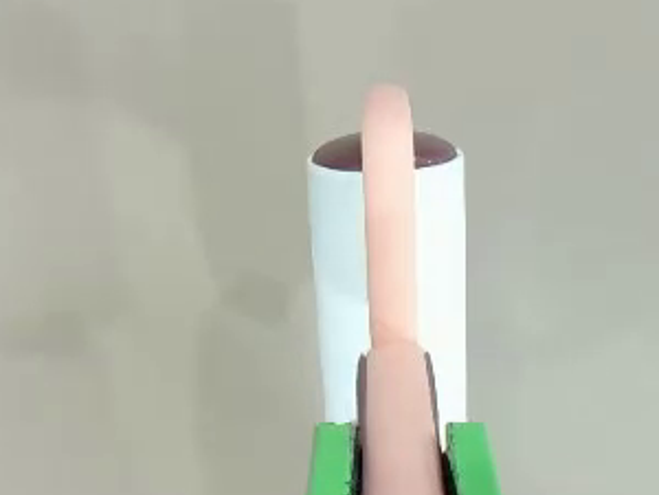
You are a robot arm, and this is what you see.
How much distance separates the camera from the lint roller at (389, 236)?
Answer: 176 mm
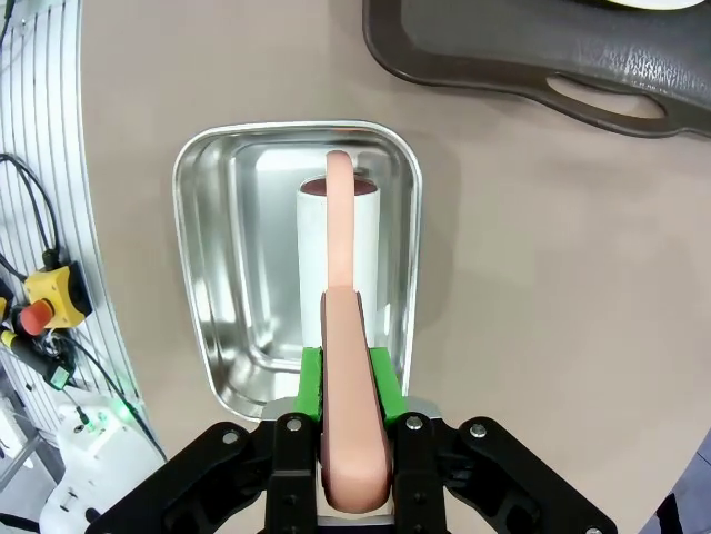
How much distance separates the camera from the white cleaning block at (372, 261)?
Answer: 214 mm
